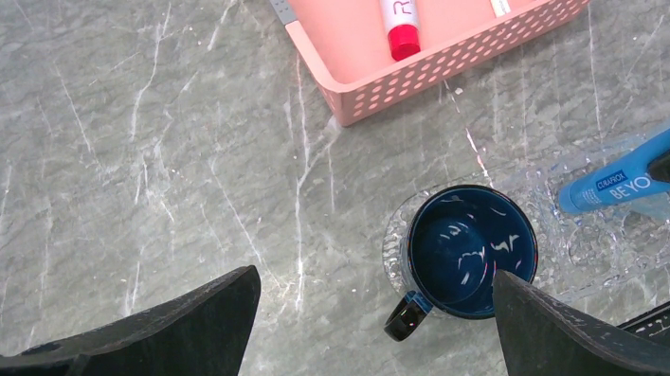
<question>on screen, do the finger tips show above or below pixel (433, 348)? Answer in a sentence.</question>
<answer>In the photo, the finger tips are above pixel (433, 348).</answer>
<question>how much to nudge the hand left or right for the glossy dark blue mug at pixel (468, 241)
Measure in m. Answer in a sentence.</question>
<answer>The TCP must translate sideways to align with the glossy dark blue mug at pixel (468, 241), by 0.07 m to the right.</answer>
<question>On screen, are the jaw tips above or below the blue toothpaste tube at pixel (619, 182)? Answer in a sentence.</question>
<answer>The jaw tips appear below the blue toothpaste tube at pixel (619, 182) in the frame.</answer>
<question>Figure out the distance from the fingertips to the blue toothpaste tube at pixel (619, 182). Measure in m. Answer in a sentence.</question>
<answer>Distance from the claw tips to the blue toothpaste tube at pixel (619, 182) is estimated at 0.22 m.</answer>
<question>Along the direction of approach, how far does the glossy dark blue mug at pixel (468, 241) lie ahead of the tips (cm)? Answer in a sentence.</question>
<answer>For the fingertips to be even with the glossy dark blue mug at pixel (468, 241), the arm must advance 13 cm.</answer>
